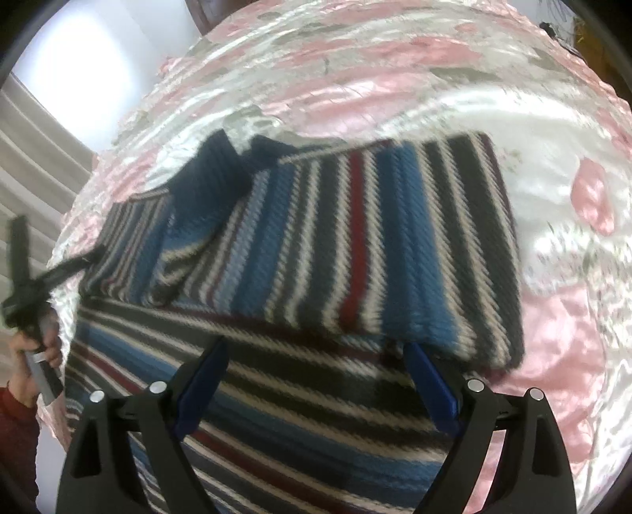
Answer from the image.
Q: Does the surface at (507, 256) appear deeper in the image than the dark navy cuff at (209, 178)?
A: no
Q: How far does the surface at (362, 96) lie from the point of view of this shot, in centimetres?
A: The surface at (362, 96) sits about 23.3 centimetres away.
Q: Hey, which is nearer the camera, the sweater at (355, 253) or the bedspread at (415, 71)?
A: The sweater is closer.
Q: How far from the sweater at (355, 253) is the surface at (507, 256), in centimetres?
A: My estimate is 9.8 centimetres.
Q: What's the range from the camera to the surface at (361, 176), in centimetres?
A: Roughly 17.7 centimetres from the viewpoint.
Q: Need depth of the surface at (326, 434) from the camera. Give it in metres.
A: Its depth is about 0.119 metres.
